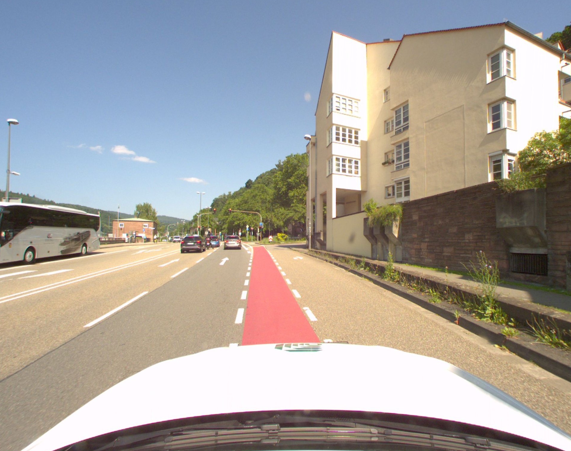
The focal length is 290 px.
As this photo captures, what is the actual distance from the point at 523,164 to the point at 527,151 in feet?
2.65

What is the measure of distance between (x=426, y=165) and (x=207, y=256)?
16.5m

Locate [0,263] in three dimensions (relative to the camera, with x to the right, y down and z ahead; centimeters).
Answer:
(-1420, 189, 1492)

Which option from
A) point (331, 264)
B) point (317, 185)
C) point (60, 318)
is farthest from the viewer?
point (317, 185)

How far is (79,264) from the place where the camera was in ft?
56.9

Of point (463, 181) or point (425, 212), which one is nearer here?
point (425, 212)

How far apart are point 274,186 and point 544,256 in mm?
59705

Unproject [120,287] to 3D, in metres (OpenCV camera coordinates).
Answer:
(-5.07, 1.91, 9.09)

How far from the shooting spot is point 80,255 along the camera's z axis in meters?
23.6

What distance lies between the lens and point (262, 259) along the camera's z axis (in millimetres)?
18796

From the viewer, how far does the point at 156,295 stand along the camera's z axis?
25.5ft

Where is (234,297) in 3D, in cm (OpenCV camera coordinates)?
(-127, 179, 728)

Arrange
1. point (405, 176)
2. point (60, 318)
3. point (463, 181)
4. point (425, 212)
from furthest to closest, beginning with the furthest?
point (405, 176), point (463, 181), point (425, 212), point (60, 318)

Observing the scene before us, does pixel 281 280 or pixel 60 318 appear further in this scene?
pixel 281 280

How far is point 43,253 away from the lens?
1844 cm

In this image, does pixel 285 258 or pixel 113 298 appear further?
pixel 285 258

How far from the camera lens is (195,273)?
12194 millimetres

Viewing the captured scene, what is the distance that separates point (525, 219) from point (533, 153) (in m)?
9.09

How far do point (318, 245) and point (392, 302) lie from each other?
71.5ft

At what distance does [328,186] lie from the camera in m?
25.6

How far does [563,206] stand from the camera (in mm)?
7222

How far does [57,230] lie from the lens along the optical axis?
65.6ft

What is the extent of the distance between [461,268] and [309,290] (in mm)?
6334
